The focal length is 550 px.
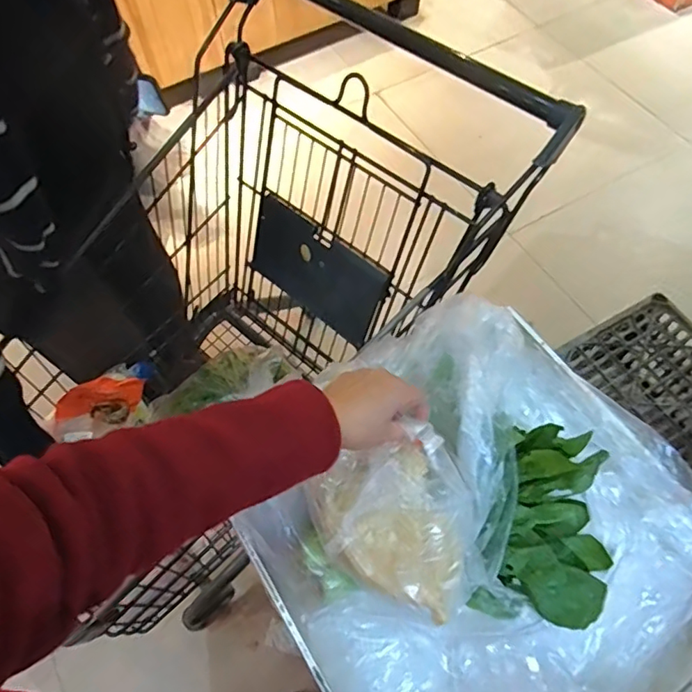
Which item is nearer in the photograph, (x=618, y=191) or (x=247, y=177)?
(x=247, y=177)

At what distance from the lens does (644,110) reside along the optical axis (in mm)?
2147

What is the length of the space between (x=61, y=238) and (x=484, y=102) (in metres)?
1.78

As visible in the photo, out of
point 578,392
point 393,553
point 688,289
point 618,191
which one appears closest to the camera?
point 393,553

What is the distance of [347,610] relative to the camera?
54.1 centimetres

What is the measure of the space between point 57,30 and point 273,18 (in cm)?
172.4

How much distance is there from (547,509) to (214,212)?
0.76 metres

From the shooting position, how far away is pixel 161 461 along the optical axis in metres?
0.36

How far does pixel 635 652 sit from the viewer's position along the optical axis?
53.0 cm

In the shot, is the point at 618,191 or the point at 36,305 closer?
the point at 36,305

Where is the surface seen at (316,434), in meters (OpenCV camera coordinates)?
(-0.024, 0.071, 0.435)

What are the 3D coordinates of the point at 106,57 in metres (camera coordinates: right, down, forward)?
(-0.303, -0.364, 0.691)

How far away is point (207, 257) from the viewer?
1.06m

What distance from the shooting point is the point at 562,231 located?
1825 millimetres

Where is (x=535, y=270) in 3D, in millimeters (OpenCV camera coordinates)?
(600, -240, 1735)

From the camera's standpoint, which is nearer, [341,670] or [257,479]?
[257,479]

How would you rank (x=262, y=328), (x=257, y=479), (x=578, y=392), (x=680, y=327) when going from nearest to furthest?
(x=257, y=479)
(x=578, y=392)
(x=262, y=328)
(x=680, y=327)

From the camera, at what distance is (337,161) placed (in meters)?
0.80

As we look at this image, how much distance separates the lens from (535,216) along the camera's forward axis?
1.84 meters

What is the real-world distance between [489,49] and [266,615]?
7.730 ft

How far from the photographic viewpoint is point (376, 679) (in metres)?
0.52

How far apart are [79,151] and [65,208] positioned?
0.12 metres

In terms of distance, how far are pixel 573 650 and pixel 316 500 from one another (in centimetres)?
28.6
